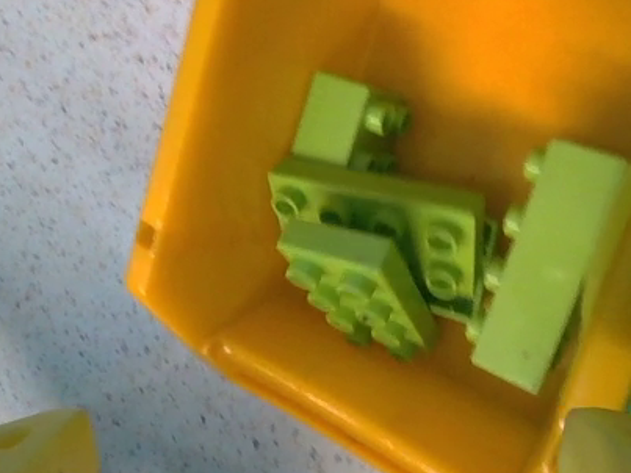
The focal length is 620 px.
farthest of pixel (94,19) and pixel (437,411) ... Pixel (94,19)
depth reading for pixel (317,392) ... 18.5 centimeters
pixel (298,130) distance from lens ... 19.0 centimeters
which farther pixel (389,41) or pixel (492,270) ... Pixel (389,41)
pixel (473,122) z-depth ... 19.3 centimeters
